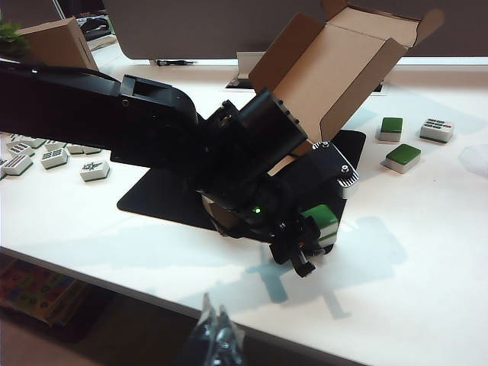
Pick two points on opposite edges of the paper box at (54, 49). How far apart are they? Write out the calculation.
Actual span ≈ 15.8 cm
Edge pixels: (28, 57), (85, 42)
Span in pixels = √((85 − 28)² + (57 − 42)²) = 59 px
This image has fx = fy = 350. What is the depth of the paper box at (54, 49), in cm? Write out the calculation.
Distance = focal length × actual span ÷ span in pixels = 350 × 15.8 ÷ 59 = 93.7 cm
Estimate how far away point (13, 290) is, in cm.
121.2
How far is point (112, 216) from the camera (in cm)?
57.0
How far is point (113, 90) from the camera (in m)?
0.26
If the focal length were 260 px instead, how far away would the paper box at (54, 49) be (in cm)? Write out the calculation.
Distance = focal length × actual span ÷ span in pixels = 260 × 15.8 ÷ 59 = 69.6 cm
